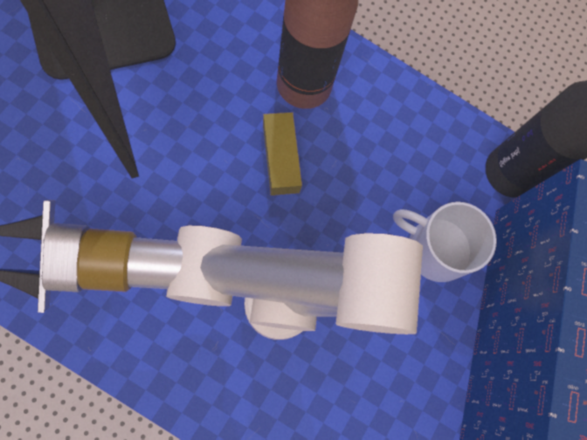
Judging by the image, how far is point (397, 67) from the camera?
771 mm

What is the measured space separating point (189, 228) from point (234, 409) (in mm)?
232

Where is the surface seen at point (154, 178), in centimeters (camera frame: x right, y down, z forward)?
(-17.3, -5.2, 70.4)

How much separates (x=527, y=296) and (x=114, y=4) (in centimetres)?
62.8

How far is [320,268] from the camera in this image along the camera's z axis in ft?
1.480

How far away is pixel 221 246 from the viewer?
0.542m

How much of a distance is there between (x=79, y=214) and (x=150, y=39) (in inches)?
9.65

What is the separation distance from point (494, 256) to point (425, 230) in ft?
0.393

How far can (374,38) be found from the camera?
1.708 meters

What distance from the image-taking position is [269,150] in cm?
69.0

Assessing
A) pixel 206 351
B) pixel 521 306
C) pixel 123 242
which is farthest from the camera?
pixel 206 351

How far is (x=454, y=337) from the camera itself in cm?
68.5

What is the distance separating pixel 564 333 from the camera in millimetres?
494

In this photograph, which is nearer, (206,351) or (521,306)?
(521,306)

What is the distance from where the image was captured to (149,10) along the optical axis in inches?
29.49

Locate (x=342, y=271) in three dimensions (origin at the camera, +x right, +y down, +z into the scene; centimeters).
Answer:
(3.9, 4.1, 43.7)

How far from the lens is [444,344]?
2.236 ft

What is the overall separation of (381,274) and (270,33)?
18.67 inches

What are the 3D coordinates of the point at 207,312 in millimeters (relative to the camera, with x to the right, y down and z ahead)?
(-102, 111, 668)

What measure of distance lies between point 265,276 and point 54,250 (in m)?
0.204

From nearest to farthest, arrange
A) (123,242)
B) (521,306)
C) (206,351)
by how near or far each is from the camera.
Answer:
(123,242), (521,306), (206,351)
